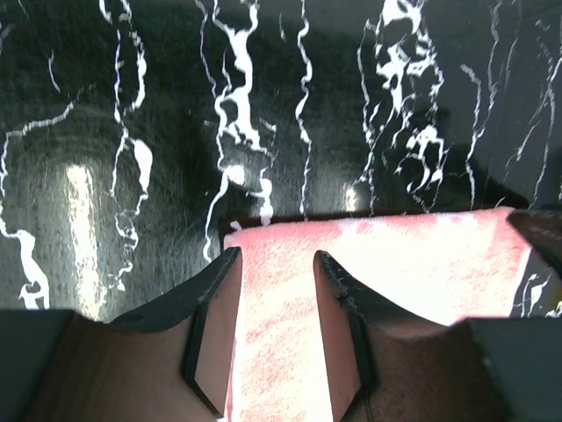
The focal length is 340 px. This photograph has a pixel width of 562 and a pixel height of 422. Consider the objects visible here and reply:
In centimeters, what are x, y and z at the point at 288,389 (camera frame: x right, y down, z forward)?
(0.4, 12.0, 23.5)

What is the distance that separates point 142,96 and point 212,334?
0.449ft

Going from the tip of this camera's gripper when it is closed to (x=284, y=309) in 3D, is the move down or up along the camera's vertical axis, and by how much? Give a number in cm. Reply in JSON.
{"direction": "down", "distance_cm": 4.0}

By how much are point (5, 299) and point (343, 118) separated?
0.21 metres

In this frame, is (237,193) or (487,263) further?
(487,263)

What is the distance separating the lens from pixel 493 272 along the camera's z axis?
10.51 inches

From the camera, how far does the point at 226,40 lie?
17.9cm

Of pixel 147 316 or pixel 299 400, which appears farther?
pixel 299 400

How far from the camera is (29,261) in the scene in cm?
17.5

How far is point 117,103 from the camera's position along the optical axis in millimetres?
170

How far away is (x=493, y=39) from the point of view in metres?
0.23

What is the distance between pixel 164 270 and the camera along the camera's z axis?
198mm

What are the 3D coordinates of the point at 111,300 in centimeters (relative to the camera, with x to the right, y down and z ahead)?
(-9.7, 4.9, 19.2)

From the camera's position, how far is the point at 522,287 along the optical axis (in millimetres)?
304

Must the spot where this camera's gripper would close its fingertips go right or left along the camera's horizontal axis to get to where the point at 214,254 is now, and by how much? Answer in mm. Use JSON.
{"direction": "left", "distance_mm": 39}

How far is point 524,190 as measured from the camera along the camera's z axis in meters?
0.28

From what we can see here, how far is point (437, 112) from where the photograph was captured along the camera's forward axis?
23.1 cm

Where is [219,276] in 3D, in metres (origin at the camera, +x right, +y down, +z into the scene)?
(-0.019, 0.019, 0.105)

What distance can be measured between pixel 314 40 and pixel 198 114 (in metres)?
0.08

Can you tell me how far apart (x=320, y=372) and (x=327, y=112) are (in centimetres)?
17.7

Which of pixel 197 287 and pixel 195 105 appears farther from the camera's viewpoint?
pixel 195 105

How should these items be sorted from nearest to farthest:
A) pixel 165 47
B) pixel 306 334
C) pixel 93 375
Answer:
pixel 93 375
pixel 165 47
pixel 306 334

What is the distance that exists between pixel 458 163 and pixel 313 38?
139 millimetres

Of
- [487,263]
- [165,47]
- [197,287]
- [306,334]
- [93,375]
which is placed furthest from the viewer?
[487,263]

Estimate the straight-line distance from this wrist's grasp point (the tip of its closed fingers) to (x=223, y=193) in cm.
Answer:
6.7

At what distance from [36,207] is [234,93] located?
0.12 m

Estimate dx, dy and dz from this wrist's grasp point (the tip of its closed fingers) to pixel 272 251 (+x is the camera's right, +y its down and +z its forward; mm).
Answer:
(-4, 3, 63)
